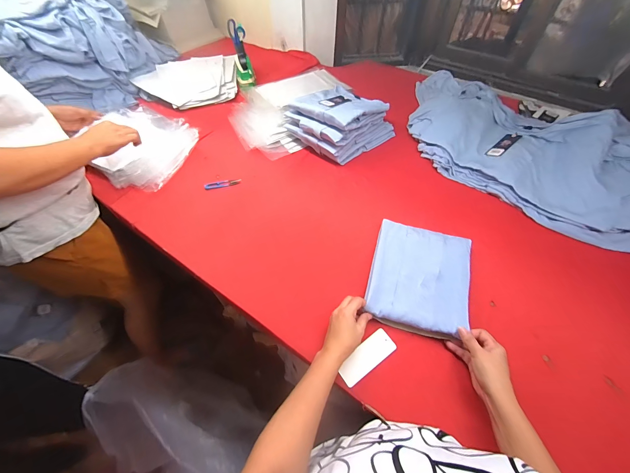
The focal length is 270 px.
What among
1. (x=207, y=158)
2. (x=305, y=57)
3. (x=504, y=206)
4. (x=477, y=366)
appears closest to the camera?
(x=477, y=366)

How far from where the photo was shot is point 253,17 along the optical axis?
1.317m

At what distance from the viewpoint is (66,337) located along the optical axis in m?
1.114

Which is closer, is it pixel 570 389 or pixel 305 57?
pixel 570 389

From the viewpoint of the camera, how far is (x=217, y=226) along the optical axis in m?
0.739

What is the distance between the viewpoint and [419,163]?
81.8 centimetres

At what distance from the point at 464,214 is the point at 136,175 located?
93.9 centimetres

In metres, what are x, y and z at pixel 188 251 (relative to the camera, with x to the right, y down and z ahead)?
(-0.316, 0.039, 0.677)

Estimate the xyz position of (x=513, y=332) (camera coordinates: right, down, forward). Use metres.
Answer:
(0.394, 0.190, 0.535)

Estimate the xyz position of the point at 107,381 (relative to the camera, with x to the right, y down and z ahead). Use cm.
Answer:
(-62.2, 43.5, 80.8)

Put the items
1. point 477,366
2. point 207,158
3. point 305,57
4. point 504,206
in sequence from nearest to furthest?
1. point 477,366
2. point 504,206
3. point 207,158
4. point 305,57

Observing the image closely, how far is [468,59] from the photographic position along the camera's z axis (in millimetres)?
1342

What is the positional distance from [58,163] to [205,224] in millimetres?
326

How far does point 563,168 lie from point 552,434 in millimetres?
627

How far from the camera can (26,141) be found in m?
0.615

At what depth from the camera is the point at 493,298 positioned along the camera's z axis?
0.574m

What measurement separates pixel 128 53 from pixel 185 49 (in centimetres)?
42.4

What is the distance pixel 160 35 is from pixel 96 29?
0.431m

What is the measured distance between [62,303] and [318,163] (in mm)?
1138

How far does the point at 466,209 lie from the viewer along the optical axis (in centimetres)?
71.9

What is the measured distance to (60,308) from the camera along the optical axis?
106.2cm

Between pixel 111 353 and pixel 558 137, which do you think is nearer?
pixel 558 137

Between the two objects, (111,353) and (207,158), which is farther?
(111,353)
